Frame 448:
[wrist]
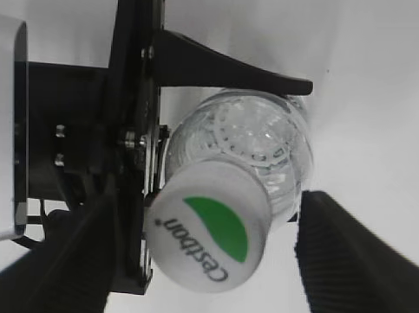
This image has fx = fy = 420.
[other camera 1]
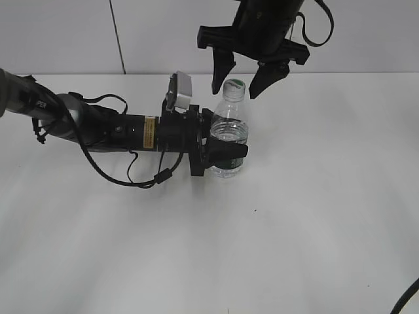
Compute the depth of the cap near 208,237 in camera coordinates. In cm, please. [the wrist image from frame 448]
11 cm
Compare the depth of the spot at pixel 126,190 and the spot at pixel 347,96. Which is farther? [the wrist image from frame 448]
the spot at pixel 347,96
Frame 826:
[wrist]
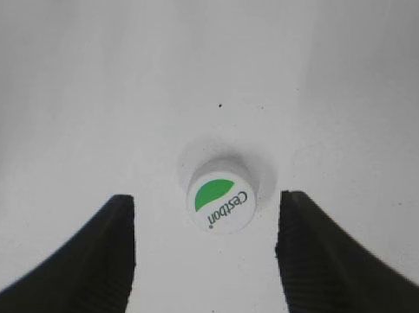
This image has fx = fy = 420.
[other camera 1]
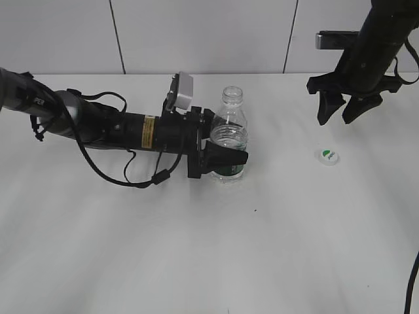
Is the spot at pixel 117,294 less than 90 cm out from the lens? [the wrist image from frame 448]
yep
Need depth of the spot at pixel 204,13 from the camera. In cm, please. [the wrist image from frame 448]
27 cm
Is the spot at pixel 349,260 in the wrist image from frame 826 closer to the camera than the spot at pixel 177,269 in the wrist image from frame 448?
yep
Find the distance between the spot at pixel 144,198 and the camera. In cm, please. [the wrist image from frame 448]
21 cm
